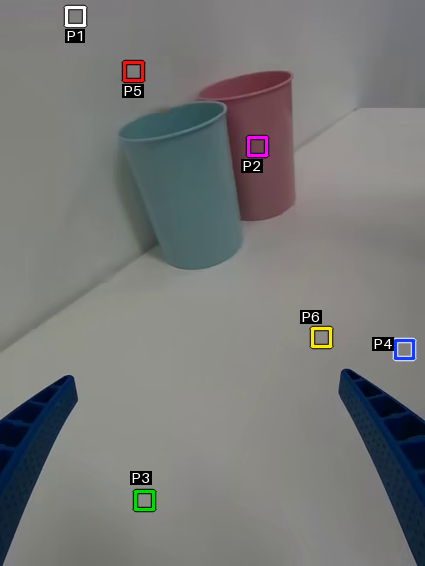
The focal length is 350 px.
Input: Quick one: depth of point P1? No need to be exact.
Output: I'd say 46 cm.
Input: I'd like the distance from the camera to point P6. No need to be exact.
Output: About 43 cm from the camera.
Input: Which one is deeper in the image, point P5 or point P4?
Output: Point P5 is the farther one.
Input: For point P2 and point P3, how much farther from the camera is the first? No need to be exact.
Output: Point P2 sits 25 cm further back.
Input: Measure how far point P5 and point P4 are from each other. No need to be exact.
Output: That's roughly 55 cm.
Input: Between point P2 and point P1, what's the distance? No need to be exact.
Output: ~31 cm
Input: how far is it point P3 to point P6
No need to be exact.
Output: roughly 26 cm
